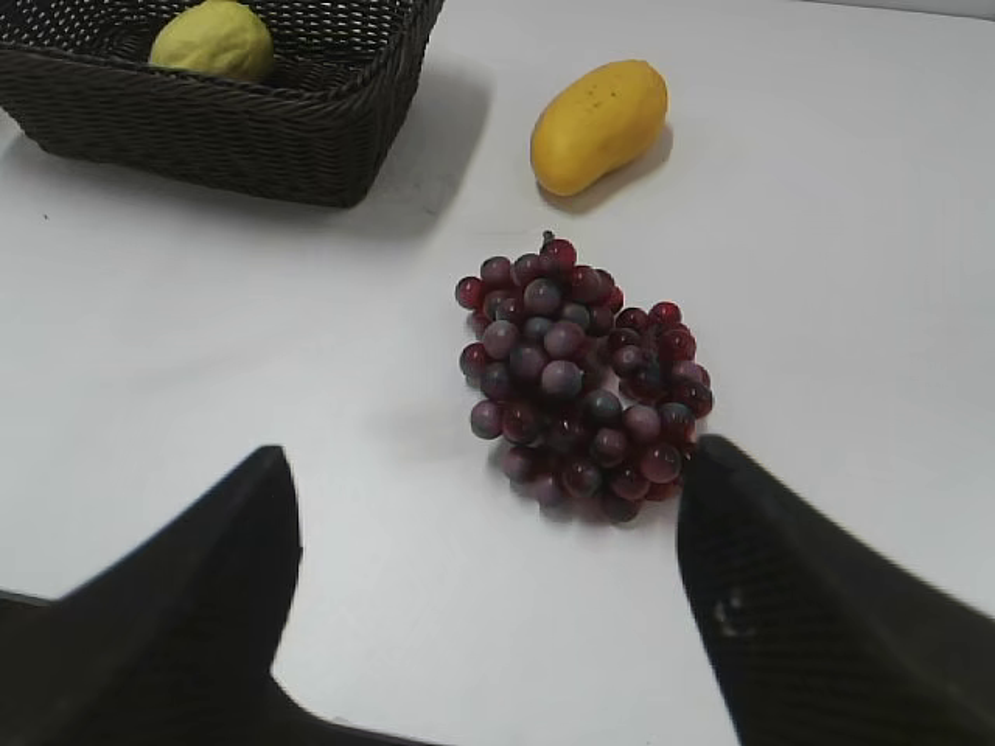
Question: In which direction and by how much should the end effector translate sideways to align with the grapes? Measure in metres.
Answer: right by 0.041

Question: In which direction and by how much should the end effector translate sideways to align with the basket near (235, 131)? Measure in metres.
Answer: left by 0.140

Question: What's the along-axis gap between the gripper tips and the grapes? Measure in metres.
Answer: 0.195

Question: The basket: still ahead of the fingertips after they advance 0.9 meters in the direction they face?
Answer: Nope.

